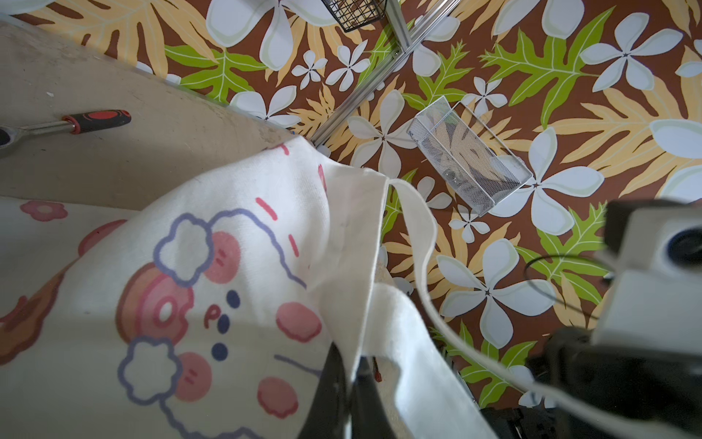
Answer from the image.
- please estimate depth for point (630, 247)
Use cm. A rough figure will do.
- 14 cm
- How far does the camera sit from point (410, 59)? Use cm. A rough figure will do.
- 74 cm
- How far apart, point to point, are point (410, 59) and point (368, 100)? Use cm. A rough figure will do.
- 16 cm
